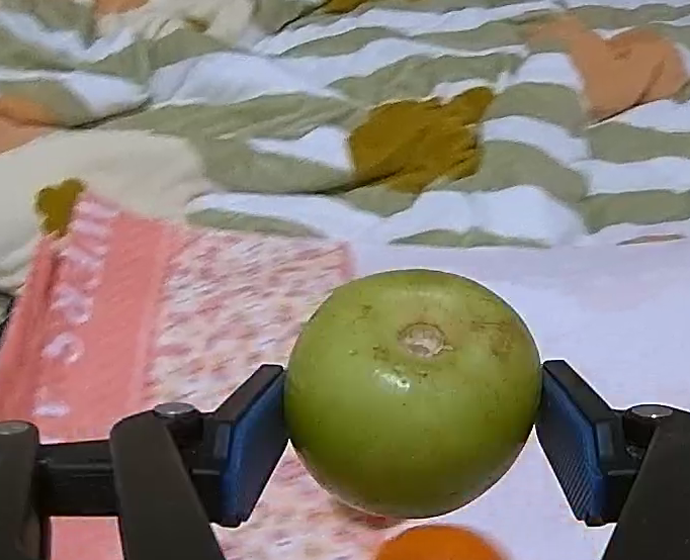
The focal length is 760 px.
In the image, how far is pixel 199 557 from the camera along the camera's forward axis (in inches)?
2.87

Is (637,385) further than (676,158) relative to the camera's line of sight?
No

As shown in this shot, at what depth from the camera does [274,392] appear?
0.139 meters

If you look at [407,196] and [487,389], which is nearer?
[487,389]

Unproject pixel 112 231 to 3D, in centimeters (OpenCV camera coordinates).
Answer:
(-14.4, -2.8, 45.2)

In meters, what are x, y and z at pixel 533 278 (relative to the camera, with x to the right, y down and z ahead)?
(0.111, 0.000, 0.437)

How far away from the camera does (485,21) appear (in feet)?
3.463

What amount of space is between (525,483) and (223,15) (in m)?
0.883

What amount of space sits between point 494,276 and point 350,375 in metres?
0.321

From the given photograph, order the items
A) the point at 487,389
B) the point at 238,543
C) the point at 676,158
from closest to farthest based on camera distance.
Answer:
the point at 487,389
the point at 238,543
the point at 676,158

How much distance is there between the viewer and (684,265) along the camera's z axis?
44.6 centimetres

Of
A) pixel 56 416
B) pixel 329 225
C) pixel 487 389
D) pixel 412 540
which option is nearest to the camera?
pixel 487 389

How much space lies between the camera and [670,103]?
0.936 meters

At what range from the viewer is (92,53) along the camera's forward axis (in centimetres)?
92.4

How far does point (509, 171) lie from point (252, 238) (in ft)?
1.132

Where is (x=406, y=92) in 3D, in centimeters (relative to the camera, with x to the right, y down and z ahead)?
(7.5, -23.2, 91.7)

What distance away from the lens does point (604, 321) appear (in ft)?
1.340

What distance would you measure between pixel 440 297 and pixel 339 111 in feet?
2.457

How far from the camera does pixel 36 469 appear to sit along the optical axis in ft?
0.302

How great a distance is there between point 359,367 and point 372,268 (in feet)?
1.069

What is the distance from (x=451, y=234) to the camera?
2.232 feet

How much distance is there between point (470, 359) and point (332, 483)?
0.035m
